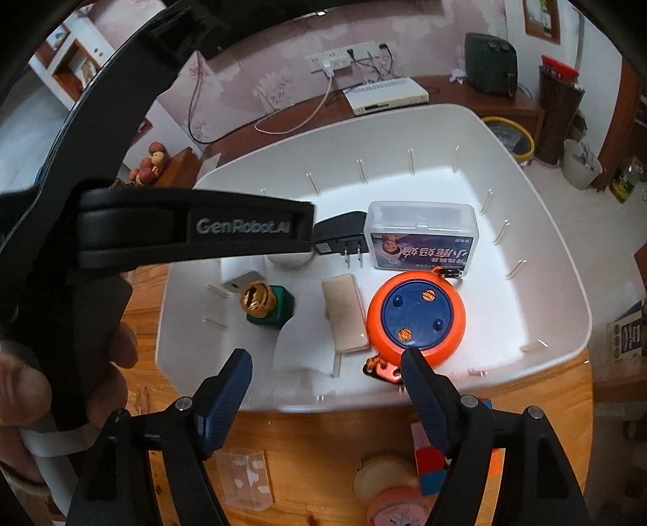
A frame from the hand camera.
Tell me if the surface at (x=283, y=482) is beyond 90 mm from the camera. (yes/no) yes
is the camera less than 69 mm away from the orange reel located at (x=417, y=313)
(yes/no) no
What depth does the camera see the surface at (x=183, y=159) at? 964 mm
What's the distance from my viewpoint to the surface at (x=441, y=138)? 213 mm
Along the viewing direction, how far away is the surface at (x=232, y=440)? 207 mm
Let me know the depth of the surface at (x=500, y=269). 190 mm
